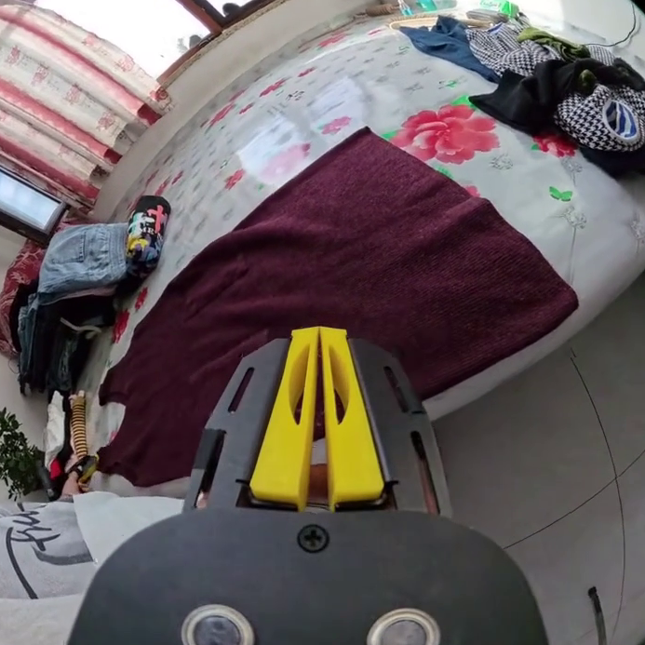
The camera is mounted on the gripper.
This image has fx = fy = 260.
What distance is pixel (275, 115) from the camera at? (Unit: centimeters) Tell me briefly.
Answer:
The depth of pixel (275, 115) is 87.1 cm.
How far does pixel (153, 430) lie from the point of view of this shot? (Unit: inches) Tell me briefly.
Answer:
Measured from the camera, pixel (153, 430) is 20.2 in away.
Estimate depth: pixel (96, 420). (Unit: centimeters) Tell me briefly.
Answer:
In camera coordinates, pixel (96, 420) has a depth of 78.9 cm.
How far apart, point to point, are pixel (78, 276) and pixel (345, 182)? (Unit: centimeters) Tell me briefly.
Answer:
The straight-line distance between pixel (78, 276) and pixel (345, 182) is 101.1 cm.
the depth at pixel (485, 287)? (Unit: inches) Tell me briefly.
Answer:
The camera sees pixel (485, 287) at a depth of 13.0 in.
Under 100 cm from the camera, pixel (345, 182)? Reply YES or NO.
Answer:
YES.
